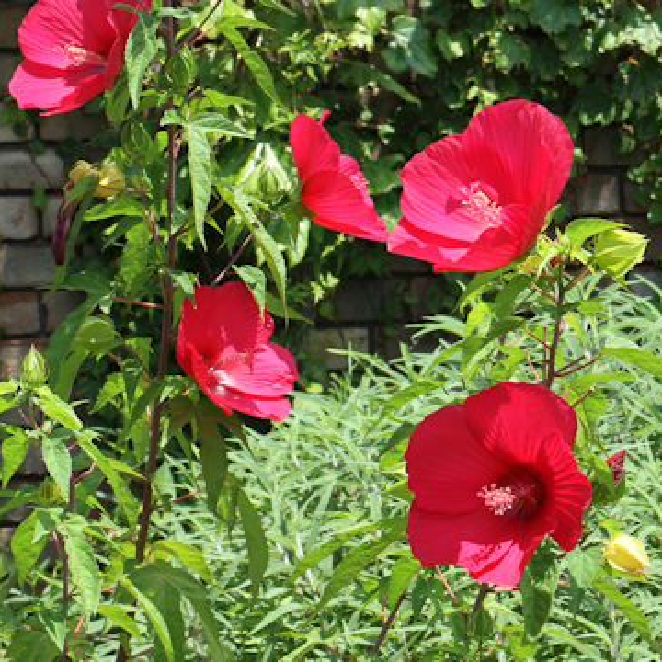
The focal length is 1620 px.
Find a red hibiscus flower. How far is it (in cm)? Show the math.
Position in the image: (495, 482)
Edge pixels: (449, 561), (548, 390)
Span in pixels = sqrt((548 - 449)**2 + (561 - 390)**2) = 198 px
Physical span ~ 15.6 cm
Depth = focal length * physical span / span in pixels = 1620 * 15.6 / 198 = 127.6 cm
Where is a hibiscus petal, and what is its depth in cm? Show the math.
Position in the image: (467, 543)
Edge pixels: (407, 525), (526, 561)
Span in pixels = sqrt((526 - 407)**2 + (561 - 525)**2) = 124 px
Physical span ~ 9.8 cm
Depth = focal length * physical span / span in pixels = 1620 * 9.8 / 124 = 128.0 cm
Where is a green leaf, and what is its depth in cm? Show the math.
Position in the image: (252, 541)
Edge pixels: (241, 490), (258, 591)
Span in pixels = sqrt((258 - 241)**2 + (591 - 490)**2) = 102 px
Physical span ~ 9.6 cm
Depth = focal length * physical span / span in pixels = 1620 * 9.6 / 102 = 152.5 cm
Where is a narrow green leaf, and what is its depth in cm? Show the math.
Position in the image: (199, 177)
Edge pixels: (197, 129), (203, 245)
Span in pixels = sqrt((203 - 197)**2 + (245 - 129)**2) = 116 px
Physical span ~ 9.7 cm
Depth = focal length * physical span / span in pixels = 1620 * 9.7 / 116 = 135.5 cm
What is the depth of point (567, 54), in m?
2.815
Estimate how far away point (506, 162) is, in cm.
126.6
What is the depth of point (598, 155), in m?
2.926
